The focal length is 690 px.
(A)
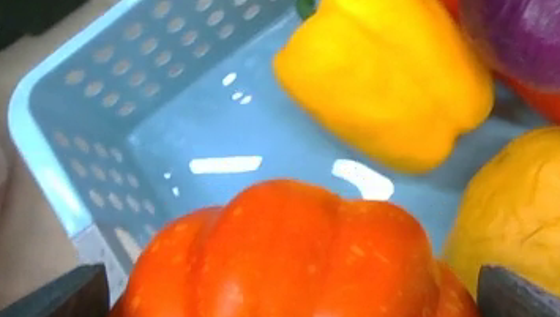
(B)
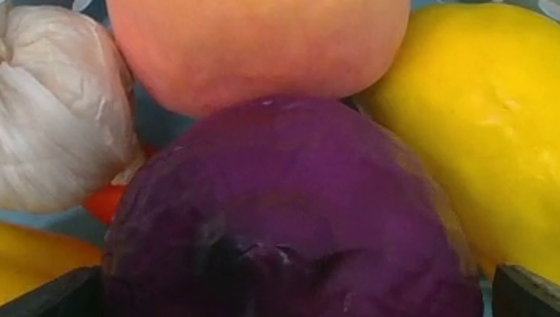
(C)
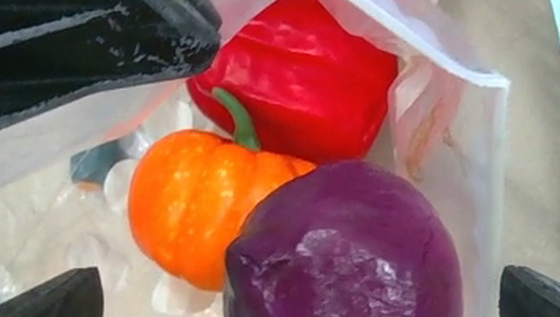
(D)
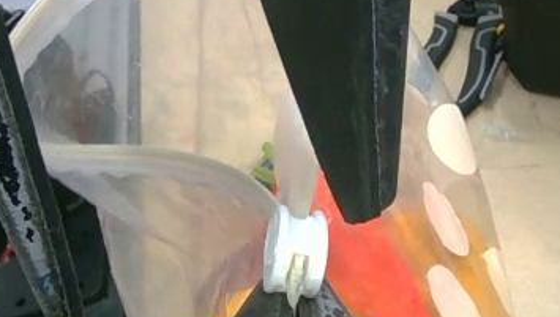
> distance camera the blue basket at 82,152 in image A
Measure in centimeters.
Its depth is about 28.4 centimetres.
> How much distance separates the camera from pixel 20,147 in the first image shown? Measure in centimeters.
Around 26.1 centimetres.
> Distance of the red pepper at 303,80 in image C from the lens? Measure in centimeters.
About 27.1 centimetres.
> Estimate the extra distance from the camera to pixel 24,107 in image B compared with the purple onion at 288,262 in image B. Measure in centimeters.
Pixel 24,107 in image B is farther by 3.3 centimetres.
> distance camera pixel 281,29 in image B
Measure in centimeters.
13.8 centimetres.
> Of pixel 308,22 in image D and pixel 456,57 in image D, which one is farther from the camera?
Looks like pixel 456,57 in image D.
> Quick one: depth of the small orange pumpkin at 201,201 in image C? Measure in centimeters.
Approximately 24.1 centimetres.
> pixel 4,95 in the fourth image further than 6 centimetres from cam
Yes
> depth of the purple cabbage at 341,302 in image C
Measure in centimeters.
The depth is 16.7 centimetres.
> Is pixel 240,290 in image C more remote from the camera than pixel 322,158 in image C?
No
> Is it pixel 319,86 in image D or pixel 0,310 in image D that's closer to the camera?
Pixel 319,86 in image D is the nearer one.
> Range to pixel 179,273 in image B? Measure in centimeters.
The camera is 11.2 centimetres from pixel 179,273 in image B.
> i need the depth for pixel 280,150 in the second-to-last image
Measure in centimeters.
The depth is 28.1 centimetres.
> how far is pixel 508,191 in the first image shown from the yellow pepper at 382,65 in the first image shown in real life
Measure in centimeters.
Roughly 6.5 centimetres.
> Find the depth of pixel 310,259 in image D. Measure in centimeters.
Close to 12.2 centimetres.
